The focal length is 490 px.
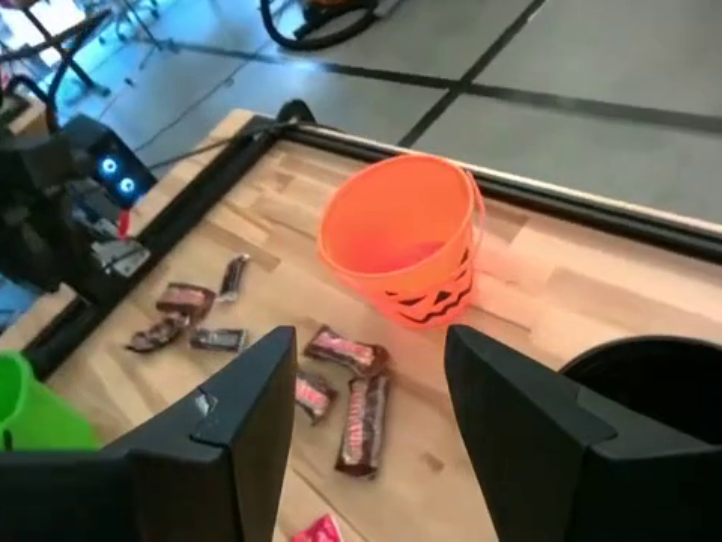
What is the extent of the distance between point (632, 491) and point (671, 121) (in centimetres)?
194.5

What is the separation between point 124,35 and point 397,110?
3.445m

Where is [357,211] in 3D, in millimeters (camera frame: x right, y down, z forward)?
(-5, -61, 502)

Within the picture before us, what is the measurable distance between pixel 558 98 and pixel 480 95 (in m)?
0.323

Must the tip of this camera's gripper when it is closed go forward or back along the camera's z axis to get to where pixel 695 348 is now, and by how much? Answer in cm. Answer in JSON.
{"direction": "forward", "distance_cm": 18.3}

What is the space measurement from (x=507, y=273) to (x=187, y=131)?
277.6 cm

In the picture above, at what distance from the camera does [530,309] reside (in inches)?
18.47

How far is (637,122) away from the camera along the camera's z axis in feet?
5.555

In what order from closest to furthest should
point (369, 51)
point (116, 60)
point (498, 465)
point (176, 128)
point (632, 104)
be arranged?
point (498, 465) → point (632, 104) → point (369, 51) → point (176, 128) → point (116, 60)

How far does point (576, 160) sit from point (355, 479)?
5.100 feet

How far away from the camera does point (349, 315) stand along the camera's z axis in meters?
0.540

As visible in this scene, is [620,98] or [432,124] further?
[432,124]

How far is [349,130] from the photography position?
7.411 ft

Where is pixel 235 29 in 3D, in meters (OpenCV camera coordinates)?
(-0.942, -1.805, 3.604)

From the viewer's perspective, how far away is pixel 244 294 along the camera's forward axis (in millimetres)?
620

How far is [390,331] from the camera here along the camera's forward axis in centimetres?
51.0

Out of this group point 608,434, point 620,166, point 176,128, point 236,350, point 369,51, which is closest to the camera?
point 608,434

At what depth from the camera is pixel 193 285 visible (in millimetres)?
669

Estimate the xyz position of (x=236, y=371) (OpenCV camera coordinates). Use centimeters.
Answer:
(-2.0, 1.6, 8.0)

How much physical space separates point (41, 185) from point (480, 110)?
74.29 inches

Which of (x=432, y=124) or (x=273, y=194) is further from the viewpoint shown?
(x=432, y=124)

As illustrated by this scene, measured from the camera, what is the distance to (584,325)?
0.441 metres

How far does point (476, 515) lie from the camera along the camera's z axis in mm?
382

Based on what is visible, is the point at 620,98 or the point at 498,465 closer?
the point at 498,465

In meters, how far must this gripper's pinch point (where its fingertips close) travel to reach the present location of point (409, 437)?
0.354

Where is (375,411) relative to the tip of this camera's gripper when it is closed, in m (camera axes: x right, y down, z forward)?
(0.007, 0.110, 0.338)

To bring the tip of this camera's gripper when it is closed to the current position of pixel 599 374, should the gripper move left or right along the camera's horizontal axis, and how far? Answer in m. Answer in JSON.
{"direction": "right", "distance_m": 0.147}
